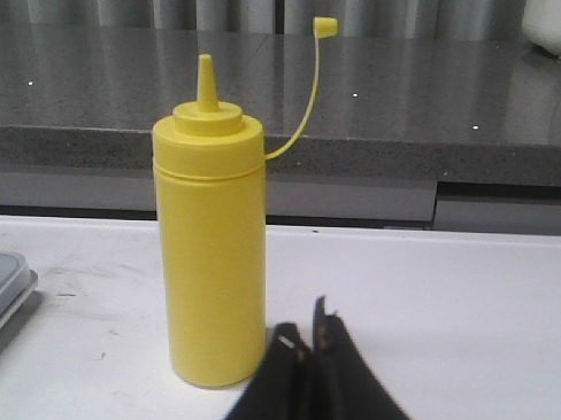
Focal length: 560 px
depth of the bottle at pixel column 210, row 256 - 31.6 cm.
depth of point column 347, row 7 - 105.5 cm.
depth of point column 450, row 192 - 54.7 cm.
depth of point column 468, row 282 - 47.5 cm.
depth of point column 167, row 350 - 39.7 cm.
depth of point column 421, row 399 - 35.5 cm.
